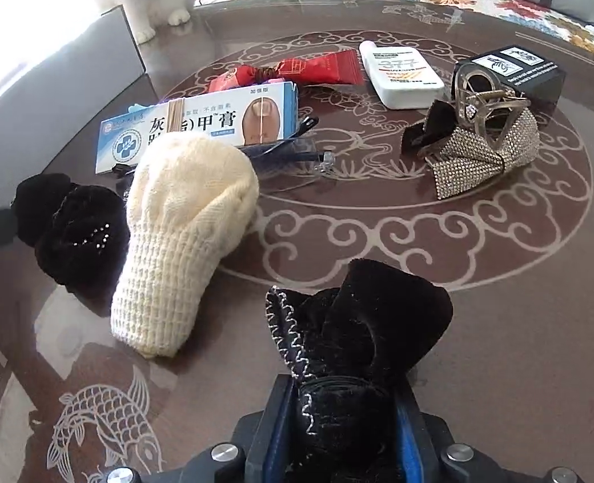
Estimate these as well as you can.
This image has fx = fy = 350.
In camera coordinates, the cream knit mitten at (185, 224) has a depth of 145 mm.
From where the picture was taken, the black glove at (350, 407) is about 83 mm away.
Comparing point (425, 244) with point (362, 416), the nearer to the camera is point (362, 416).
The nearer to the camera, of point (470, 386) and point (209, 125), is point (470, 386).
Going straight from the cream knit mitten at (185, 224) to the black glove at (350, 407) covers 100 mm.
The vector from point (425, 244) to point (362, 416) has a length of 103 mm.
